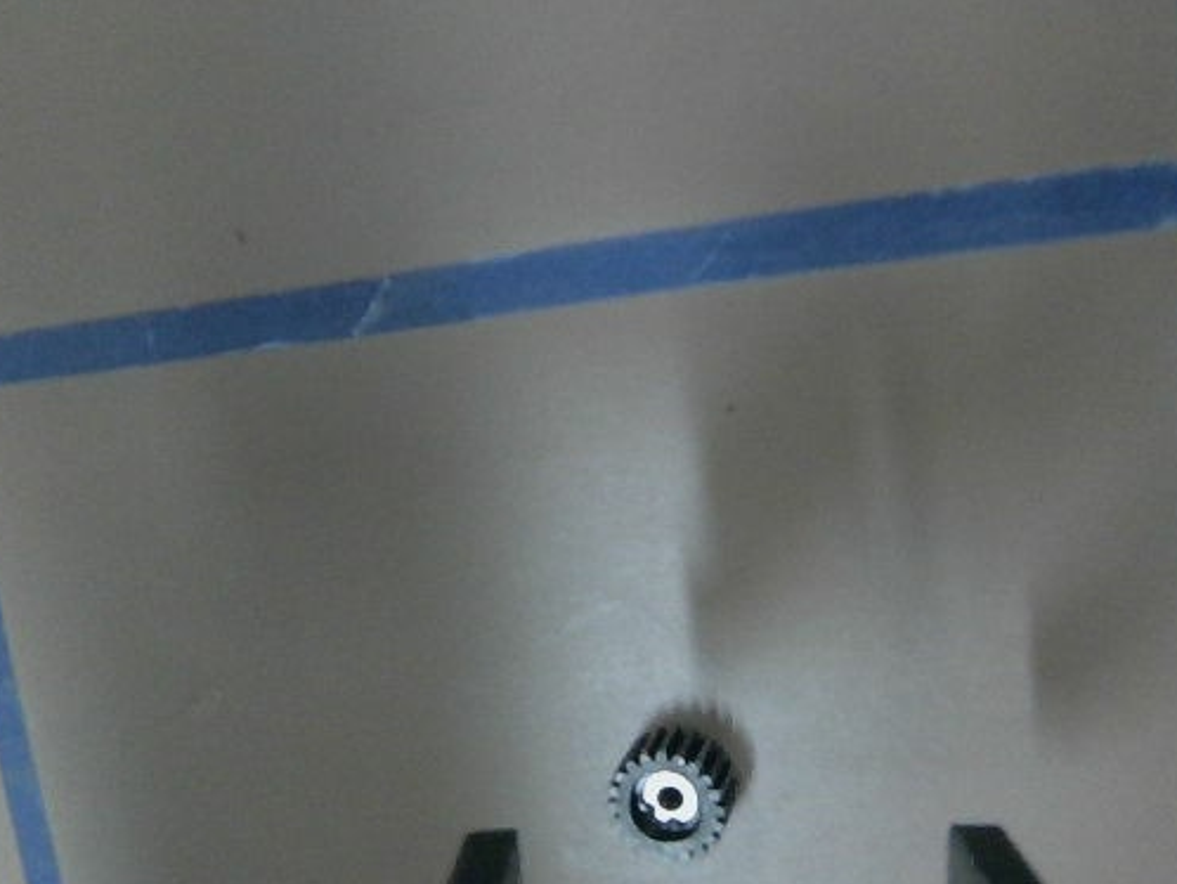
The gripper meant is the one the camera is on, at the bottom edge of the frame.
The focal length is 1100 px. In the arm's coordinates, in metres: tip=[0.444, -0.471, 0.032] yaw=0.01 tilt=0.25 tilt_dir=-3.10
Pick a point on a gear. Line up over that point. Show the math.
Gear: pixel (674, 781)
Spot straight below the gripper: (768, 783)
Gap right in the image ≈ -0.017 m
Gap up in the image ≈ 0.000 m
Image right, in the arm's axes = (cos(yaw), sin(yaw)) = (cos(0.01), sin(0.01)) = (1.000, 0.010)
Image up, in the arm's axes = (-sin(yaw), cos(yaw)) = (-0.010, 1.000)
Move = gap right × image right + gap up × image up = -0.017 × (1.000, 0.010) + 0.000 × (-0.010, 1.000) = (-0.017, 0.000) m
Goal = tip + move = (0.444, -0.471) + (-0.017, 0.000) = (0.427, -0.471) m
Length of the move = √((-0.017)² + 0.000²) = 0.017 m
Lined up before the move (within 0.02 m)? 0.017 < 0.02, so yes
